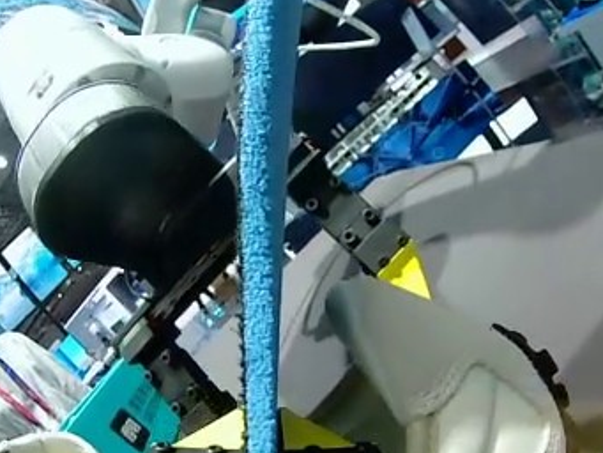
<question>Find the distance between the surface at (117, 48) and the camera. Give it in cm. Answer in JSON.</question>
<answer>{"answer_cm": 19}</answer>
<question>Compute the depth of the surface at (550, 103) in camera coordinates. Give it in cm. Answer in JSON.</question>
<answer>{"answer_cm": 221}</answer>
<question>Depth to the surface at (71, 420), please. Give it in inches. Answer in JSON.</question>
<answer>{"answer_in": 13}</answer>
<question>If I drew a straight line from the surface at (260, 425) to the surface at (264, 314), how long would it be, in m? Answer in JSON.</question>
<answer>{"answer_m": 0.02}</answer>
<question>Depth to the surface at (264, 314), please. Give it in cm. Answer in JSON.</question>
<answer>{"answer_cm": 6}</answer>
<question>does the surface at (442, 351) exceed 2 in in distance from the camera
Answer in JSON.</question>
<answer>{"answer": true}</answer>
